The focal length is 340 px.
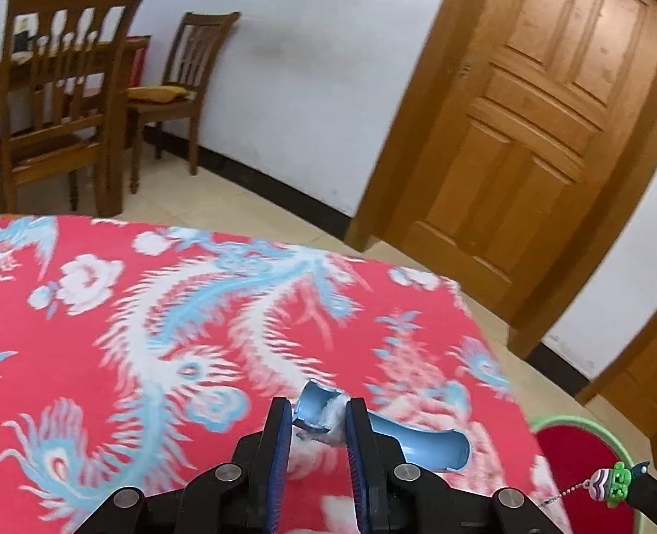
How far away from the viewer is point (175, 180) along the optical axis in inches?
63.54

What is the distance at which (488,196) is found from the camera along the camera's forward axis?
135.3cm

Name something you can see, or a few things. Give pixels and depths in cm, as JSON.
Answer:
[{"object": "red flowered tablecloth", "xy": [71, 384], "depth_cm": 15.7}]

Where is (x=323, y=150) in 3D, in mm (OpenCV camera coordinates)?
(-22, -521, 1453)

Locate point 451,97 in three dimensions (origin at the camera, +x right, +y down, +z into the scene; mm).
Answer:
(525, -754, 1277)

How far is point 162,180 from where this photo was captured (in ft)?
5.21

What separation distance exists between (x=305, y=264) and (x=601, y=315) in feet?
4.43

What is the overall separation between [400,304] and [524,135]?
127.9cm

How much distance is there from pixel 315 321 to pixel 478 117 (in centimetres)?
136.5

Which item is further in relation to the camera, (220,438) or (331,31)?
(331,31)

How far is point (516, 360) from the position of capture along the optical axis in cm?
127.2

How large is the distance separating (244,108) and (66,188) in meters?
0.99

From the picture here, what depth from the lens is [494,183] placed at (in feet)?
4.33

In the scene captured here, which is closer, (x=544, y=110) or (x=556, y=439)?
(x=556, y=439)

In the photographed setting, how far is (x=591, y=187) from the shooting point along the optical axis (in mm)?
1089

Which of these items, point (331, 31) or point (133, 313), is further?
point (331, 31)

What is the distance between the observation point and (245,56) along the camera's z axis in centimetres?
141.8

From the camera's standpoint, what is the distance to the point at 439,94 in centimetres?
123.8
